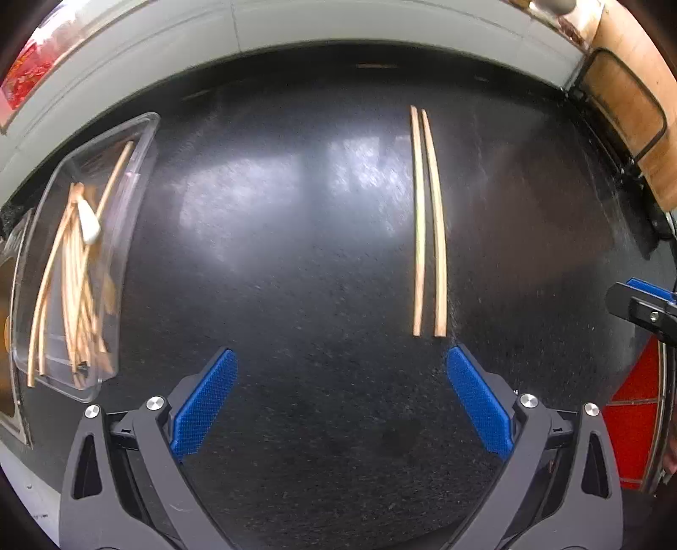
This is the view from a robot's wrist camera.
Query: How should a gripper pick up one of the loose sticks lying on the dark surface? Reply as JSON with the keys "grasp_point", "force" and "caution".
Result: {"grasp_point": "near the middle of the stick, with the jaws closing across its thin width", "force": "gentle but firm", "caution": "avoid bumping the other stick lying close beside it"}
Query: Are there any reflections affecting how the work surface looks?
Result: Yes, bright hazy patches of reflected light show on the dark surface.
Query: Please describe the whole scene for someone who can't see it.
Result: A gripper with blue pads reaches over a dark, shiny work surface where two thin, pale sticks lie side by side. To the left is a clear plastic container holding more sticks and a small white object. A pale wall edges the back of the surface, and part of another blue-padded gripper shows at the right.
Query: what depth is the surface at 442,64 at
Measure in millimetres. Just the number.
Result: 291
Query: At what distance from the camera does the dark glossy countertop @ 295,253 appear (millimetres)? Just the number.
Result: 189
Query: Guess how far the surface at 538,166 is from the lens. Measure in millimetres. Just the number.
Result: 251
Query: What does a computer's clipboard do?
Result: It temporarily holds copied or cut content so that it can be pasted somewhere else.
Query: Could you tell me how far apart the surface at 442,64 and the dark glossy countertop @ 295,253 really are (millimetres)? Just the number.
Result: 391
